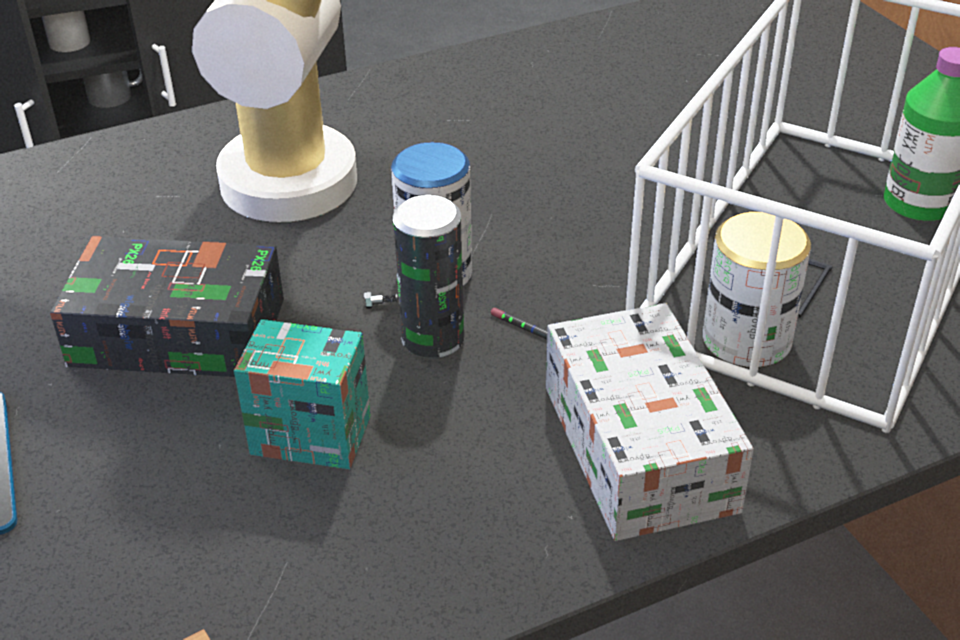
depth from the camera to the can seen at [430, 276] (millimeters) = 1000
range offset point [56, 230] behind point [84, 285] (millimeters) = 162
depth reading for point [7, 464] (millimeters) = 964
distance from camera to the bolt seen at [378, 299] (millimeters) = 1108
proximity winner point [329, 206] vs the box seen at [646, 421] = box seen at [646, 421]
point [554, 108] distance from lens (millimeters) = 1366
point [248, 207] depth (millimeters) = 1205
